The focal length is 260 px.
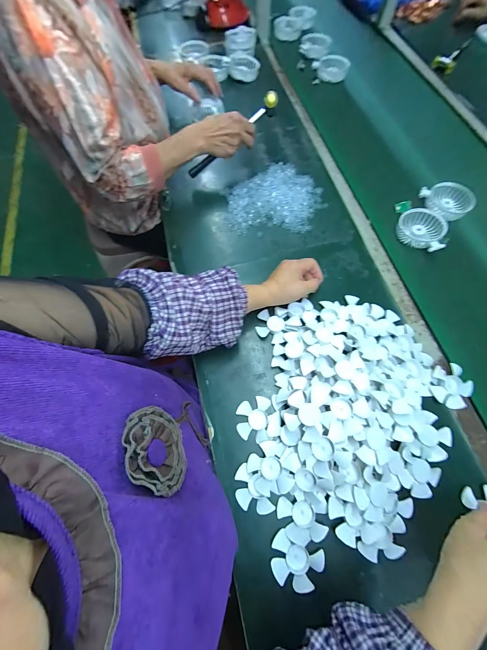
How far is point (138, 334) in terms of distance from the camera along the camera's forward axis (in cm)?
29.4

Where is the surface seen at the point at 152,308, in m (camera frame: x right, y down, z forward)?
(-0.111, -0.021, 0.319)

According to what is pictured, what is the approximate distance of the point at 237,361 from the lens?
1.543 feet

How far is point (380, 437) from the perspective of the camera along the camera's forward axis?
0.38 m

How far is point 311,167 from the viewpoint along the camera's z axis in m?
0.65

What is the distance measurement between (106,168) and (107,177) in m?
0.01

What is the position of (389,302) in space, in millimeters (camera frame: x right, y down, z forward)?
(279, -42, 501)

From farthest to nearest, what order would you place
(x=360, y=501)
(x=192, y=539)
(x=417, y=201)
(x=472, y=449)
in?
(x=417, y=201) > (x=472, y=449) > (x=360, y=501) > (x=192, y=539)

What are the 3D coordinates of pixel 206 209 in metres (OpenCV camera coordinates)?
(-0.089, -0.276, 0.627)

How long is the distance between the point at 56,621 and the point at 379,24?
1614 mm

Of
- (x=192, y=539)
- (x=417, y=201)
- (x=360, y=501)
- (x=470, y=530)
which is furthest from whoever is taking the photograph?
(x=417, y=201)

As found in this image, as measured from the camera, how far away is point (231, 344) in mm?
416

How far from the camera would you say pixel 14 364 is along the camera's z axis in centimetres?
17.0

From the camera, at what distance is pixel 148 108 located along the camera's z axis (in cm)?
58.2

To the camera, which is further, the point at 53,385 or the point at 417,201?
the point at 417,201

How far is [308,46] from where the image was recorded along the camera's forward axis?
2.926ft

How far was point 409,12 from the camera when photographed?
3.343 ft

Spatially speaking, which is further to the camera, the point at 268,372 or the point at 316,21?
the point at 316,21

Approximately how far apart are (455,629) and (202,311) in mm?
408

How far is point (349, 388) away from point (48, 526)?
0.37 meters

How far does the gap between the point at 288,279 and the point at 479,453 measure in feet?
1.34

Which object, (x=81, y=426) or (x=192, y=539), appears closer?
(x=81, y=426)

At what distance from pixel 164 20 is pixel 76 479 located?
1.62 metres
